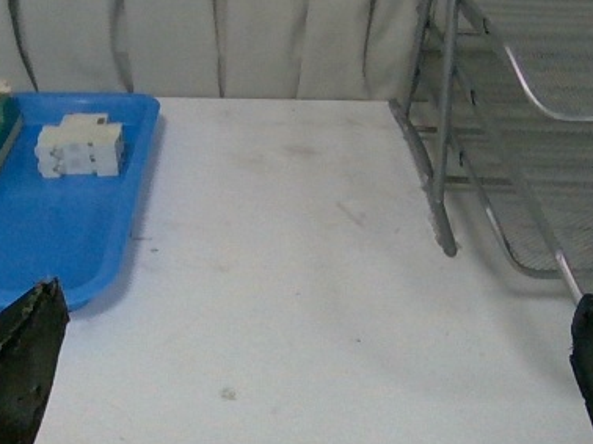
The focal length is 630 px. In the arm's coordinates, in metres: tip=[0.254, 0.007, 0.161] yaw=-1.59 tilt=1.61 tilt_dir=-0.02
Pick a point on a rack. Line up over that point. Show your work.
Rack: pixel (488, 38)
Going straight down, the gripper lands: below the picture
Gap right in the picture ≈ 0.158 m
Gap up in the picture ≈ 0.339 m
Picture right, in the arm's axes = (cos(yaw), sin(yaw)) = (cos(-1.59), sin(-1.59)) = (-0.019, -1.000)
Picture up, in the arm's axes = (-sin(yaw), cos(yaw)) = (1.000, -0.019)
Move = gap right × picture right + gap up × picture up = 0.158 × (-0.019, -1.000) + 0.339 × (1.000, -0.019) = (0.336, -0.164) m
Goal = tip + move = (0.254, 0.007) + (0.336, -0.164) = (0.590, -0.157) m
Length of the move = √(0.336² + (-0.164)²) = 0.374 m
Lined up already (within 0.02 m)? 0.374 ≥ 0.02, so no
